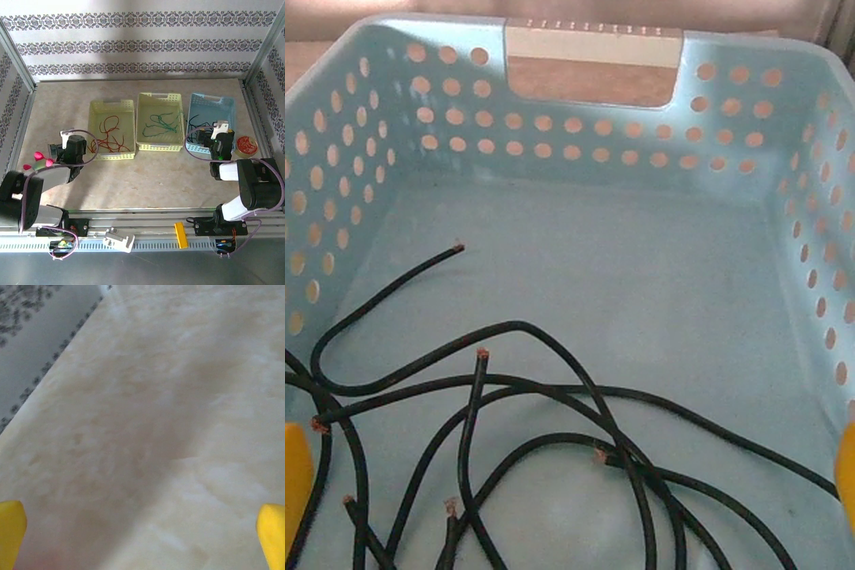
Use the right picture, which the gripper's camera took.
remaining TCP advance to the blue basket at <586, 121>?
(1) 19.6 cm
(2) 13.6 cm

(1) 19.6 cm

